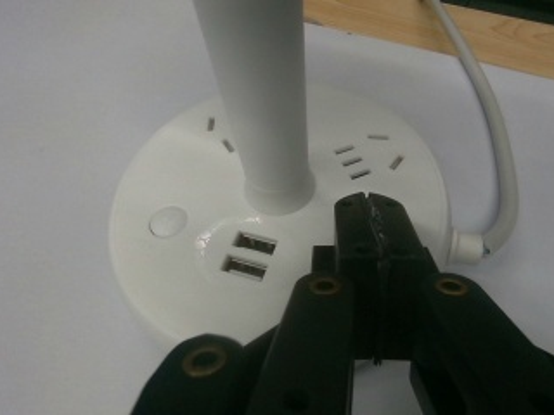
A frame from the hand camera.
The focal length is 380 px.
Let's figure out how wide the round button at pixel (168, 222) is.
Looks like 0.012 m.
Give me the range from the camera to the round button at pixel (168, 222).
Looks like 0.122 m.
